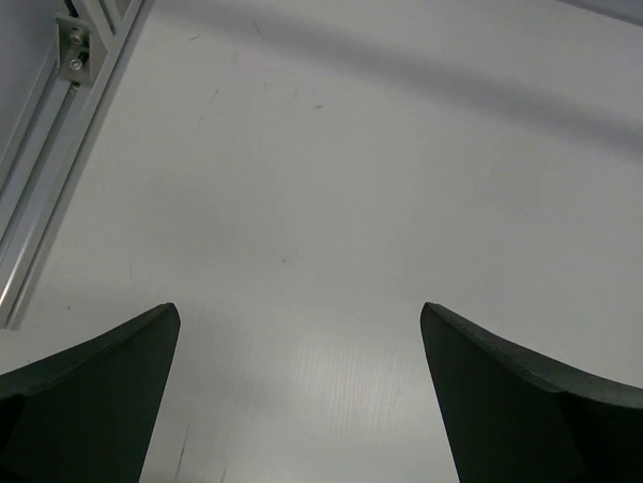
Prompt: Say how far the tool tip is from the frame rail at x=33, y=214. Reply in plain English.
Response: Measured at the fingertips, my distance to the frame rail at x=33, y=214 is 337 millimeters.

